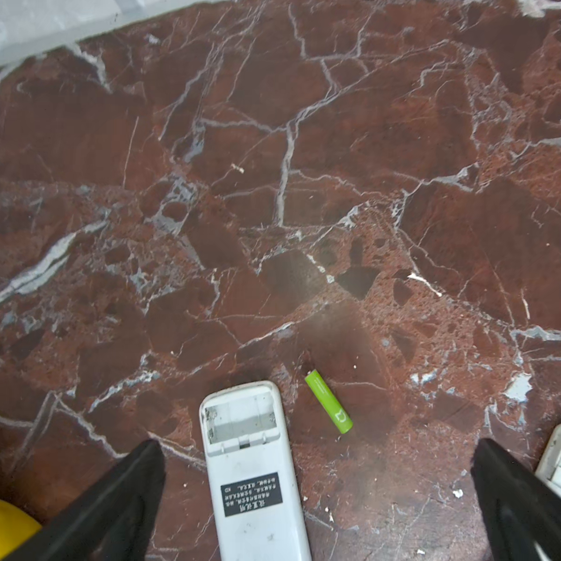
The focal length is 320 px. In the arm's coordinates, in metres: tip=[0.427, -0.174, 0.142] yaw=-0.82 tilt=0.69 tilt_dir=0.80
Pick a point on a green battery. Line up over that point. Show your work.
Green battery: pixel (327, 400)
Going straight down, the gripper lands at: (322, 401)
Error right in the image: about 0.004 m
Error up in the image: about 0.001 m
Image right, in the arm's axes = (cos(yaw), sin(yaw)) = (cos(-0.82), sin(-0.82)) = (0.682, -0.731)
Image up, in the arm's axes = (-sin(yaw), cos(yaw)) = (0.731, 0.682)
Move = error right * image right + error up * image up = 0.004 * (0.682, -0.731) + 0.001 * (0.731, 0.682) = (0.003, -0.002) m
New position = tip + move = (0.427, -0.174) + (0.003, -0.002) = (0.430, -0.176) m
Length of the move = sqrt(0.003^2 + (-0.002)^2) = 0.004 m
Lined up already (within 0.02 m)? 0.004 < 0.02, so yes
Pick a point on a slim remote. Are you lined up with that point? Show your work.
Slim remote: pixel (255, 475)
Going straight down, the gripper lands at: (322, 401)
Error right in the image: about -0.043 m
Error up in the image: about -0.040 m
Image right, in the arm's axes = (cos(yaw), sin(yaw)) = (cos(-0.82), sin(-0.82)) = (0.682, -0.731)
Image up, in the arm's axes = (-sin(yaw), cos(yaw)) = (0.731, 0.682)
Move = error right * image right + error up * image up = -0.043 * (0.682, -0.731) + (-0.040) * (0.731, 0.682) = (-0.059, 0.004) m
New position = tip + move = (0.427, -0.174) + (-0.059, 0.004) = (0.368, -0.170) m
Length of the move = sqrt((-0.059)^2 + 0.004^2) = 0.059 m
Lined up (within 0.02 m)? 0.059 >= 0.02, so no
